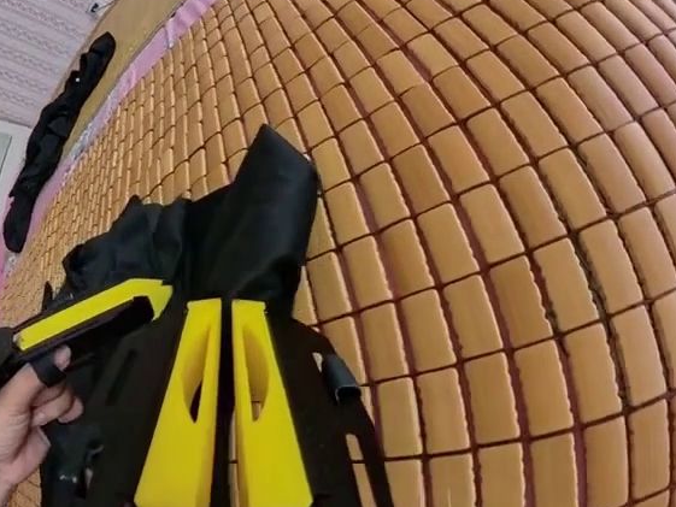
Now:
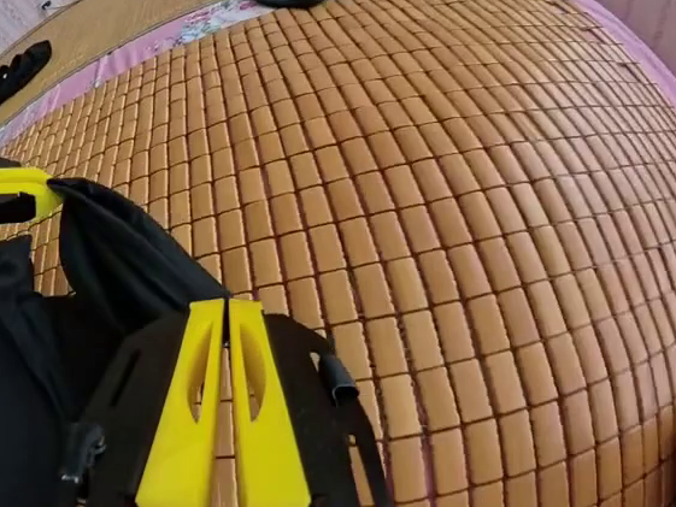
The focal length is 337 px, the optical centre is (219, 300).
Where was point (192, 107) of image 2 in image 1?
[285, 21]
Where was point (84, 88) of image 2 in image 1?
[159, 53]
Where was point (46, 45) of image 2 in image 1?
[107, 37]
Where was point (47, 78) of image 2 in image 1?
[119, 64]
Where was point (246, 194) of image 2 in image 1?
[392, 81]
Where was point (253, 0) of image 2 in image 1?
out of view
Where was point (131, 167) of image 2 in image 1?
[236, 101]
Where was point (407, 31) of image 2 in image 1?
out of view
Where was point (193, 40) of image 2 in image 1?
out of view
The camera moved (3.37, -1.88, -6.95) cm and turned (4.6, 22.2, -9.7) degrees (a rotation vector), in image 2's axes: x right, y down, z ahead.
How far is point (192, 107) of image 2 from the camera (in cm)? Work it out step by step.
In image 1: (285, 21)
Lens distortion: too large to triangulate
Depth ≈ 37.0 cm
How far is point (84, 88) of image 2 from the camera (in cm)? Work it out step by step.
In image 1: (159, 53)
Lens distortion: too large to triangulate
Depth ≈ 52.5 cm
